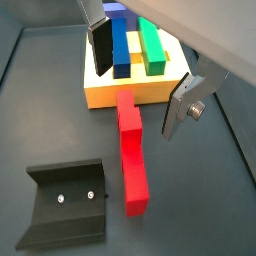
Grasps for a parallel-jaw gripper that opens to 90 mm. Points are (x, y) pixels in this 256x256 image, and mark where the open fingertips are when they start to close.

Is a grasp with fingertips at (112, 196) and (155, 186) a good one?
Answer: Yes

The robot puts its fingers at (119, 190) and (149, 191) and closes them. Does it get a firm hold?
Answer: Yes

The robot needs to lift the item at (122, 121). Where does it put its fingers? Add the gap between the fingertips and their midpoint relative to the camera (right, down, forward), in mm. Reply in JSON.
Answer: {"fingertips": [[114, 150], [148, 149]], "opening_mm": 52, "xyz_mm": [10, 26, 236]}

